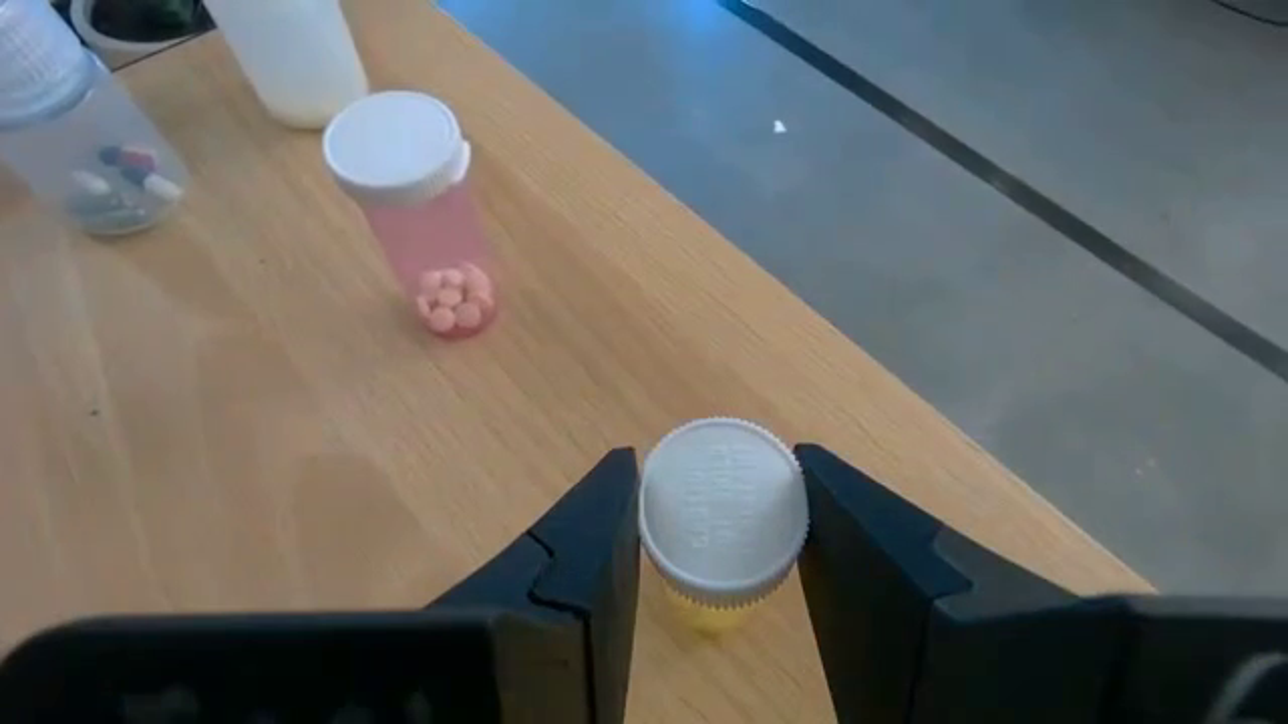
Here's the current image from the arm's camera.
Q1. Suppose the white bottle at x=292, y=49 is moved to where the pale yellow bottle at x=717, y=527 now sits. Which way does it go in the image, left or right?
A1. right

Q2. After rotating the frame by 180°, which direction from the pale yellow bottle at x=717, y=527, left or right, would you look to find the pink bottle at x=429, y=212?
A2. right

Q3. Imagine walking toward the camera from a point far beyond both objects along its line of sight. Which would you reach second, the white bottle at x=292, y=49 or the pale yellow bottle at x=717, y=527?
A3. the pale yellow bottle

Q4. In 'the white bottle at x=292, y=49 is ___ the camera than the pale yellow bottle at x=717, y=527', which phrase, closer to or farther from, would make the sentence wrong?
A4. closer to

